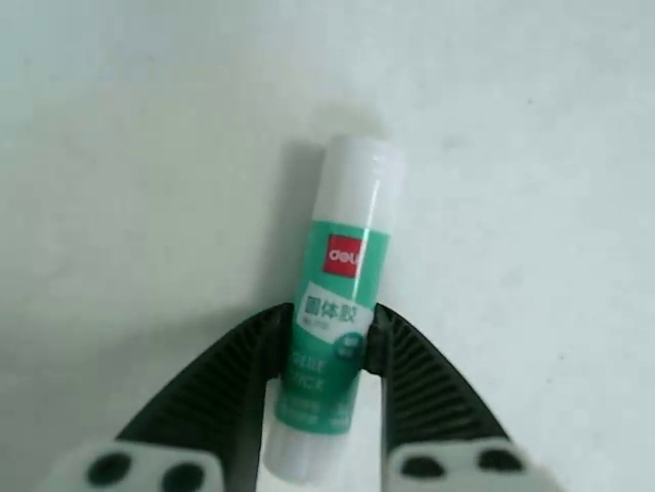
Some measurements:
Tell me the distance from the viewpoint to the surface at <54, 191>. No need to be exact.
13 centimetres.
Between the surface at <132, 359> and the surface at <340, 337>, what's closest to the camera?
The surface at <340, 337>.
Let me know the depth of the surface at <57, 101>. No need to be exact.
13 centimetres.
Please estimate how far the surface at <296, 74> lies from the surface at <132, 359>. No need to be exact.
10 centimetres.
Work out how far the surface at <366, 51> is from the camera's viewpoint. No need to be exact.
15 centimetres.
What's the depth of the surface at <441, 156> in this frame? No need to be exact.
16 centimetres.
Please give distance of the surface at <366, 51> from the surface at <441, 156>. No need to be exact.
4 centimetres.
